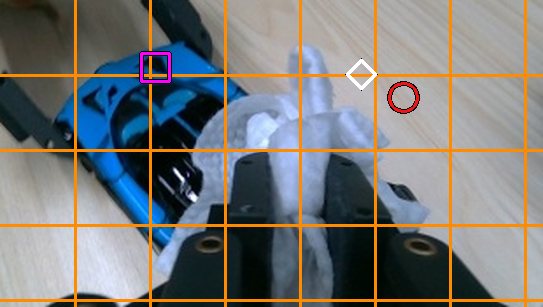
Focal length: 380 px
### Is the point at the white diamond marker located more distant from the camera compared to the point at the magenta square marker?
Yep.

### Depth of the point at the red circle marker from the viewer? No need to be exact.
178 mm.

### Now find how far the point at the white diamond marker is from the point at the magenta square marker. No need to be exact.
97 mm.

